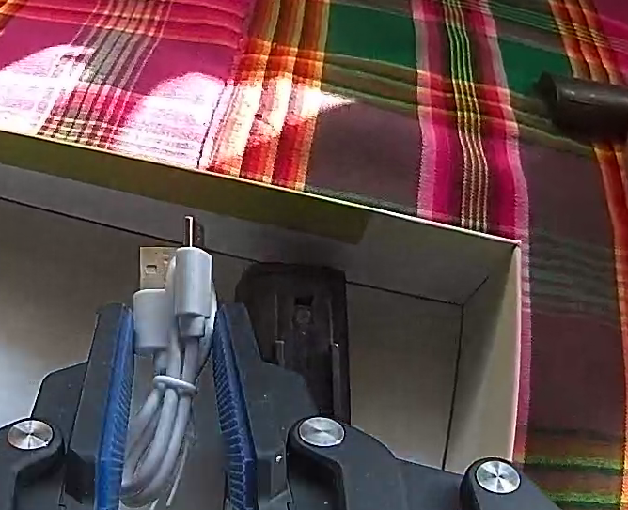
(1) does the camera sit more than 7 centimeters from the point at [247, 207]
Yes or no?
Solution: Yes
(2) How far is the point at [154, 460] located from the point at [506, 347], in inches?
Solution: About 3.1 inches
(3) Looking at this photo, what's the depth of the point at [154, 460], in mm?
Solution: About 110 millimeters
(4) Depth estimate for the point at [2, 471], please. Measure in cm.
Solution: About 6.7 centimeters
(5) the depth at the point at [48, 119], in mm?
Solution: About 175 millimeters
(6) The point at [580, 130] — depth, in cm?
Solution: About 20.8 centimeters
